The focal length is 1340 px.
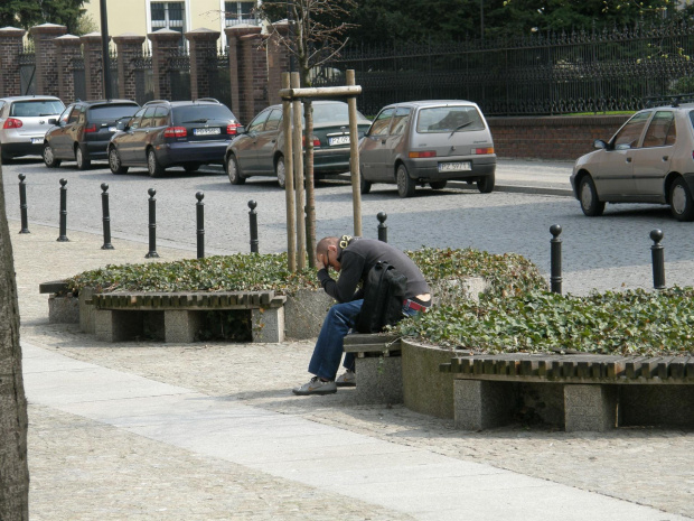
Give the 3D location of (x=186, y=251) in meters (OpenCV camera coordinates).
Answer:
(-2.03, -0.11, 16.86)

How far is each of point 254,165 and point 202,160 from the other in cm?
358

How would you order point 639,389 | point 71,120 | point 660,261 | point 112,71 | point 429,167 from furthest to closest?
point 112,71, point 71,120, point 429,167, point 660,261, point 639,389

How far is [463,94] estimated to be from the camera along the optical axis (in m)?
32.1

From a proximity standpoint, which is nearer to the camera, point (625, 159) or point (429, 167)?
point (625, 159)

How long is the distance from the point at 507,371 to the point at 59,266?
9.73m

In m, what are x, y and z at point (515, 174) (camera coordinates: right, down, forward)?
(3.30, -1.69, 26.17)

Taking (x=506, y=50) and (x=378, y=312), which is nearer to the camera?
(x=378, y=312)

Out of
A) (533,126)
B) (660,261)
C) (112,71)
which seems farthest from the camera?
(112,71)

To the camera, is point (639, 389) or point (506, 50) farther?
point (506, 50)

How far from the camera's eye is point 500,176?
25.7m

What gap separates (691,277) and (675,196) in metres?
5.16

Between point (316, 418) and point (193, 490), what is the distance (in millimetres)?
1789

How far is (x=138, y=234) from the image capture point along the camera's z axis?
1925cm

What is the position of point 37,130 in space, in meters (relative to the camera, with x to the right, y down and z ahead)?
(-8.79, -3.69, 37.97)

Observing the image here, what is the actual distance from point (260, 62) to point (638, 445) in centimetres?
3300

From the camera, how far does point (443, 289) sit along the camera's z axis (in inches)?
401

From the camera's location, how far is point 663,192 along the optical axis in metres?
17.7

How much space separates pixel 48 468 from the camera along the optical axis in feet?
21.9

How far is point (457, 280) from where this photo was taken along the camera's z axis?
10.2 metres

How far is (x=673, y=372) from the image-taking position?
6781 mm

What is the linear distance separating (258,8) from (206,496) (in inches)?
1079

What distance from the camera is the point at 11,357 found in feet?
13.3
